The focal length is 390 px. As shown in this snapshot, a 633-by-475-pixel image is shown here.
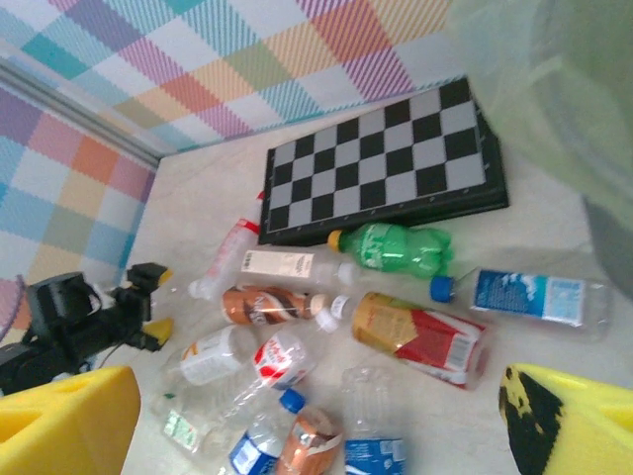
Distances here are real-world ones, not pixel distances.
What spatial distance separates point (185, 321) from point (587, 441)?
708mm

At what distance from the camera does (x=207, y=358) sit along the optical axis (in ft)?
1.804

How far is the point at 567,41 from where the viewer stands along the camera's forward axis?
18.7cm

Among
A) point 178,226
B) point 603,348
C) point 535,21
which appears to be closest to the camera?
point 535,21

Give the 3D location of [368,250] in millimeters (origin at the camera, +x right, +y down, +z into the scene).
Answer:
(69, 15, 477)

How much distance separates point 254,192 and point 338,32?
30.9cm

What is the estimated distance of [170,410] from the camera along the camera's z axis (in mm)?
581

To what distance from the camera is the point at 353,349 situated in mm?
505

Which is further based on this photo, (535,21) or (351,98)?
(351,98)

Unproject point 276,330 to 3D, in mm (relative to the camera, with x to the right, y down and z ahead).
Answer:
(-53, 136, 582)

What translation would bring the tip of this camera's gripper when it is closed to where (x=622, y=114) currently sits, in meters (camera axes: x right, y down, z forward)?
(0.136, -0.090, 0.077)

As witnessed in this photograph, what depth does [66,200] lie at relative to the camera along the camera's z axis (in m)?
0.840

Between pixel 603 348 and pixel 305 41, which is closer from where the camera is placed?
pixel 603 348

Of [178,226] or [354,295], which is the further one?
[178,226]

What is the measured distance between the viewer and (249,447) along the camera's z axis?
0.478 m

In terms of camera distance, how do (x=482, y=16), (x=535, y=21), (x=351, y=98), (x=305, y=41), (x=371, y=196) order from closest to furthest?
(x=535, y=21) → (x=482, y=16) → (x=371, y=196) → (x=305, y=41) → (x=351, y=98)

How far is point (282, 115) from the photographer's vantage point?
0.749 meters

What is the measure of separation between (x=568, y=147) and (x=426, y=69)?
0.449 metres

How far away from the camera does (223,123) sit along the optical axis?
0.809 metres

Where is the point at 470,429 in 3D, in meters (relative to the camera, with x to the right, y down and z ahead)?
(0.165, 0.199, 0.402)

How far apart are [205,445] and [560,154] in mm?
552

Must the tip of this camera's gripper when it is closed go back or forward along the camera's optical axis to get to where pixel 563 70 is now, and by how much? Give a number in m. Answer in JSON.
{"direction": "forward", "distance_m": 0.088}

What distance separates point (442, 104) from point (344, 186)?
0.553ft

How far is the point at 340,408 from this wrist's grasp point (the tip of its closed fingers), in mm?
433

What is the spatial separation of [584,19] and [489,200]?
0.874ft

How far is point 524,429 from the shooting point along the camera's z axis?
84 mm

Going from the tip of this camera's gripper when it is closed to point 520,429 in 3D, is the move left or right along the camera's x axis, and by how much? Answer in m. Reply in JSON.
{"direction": "right", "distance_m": 0.045}
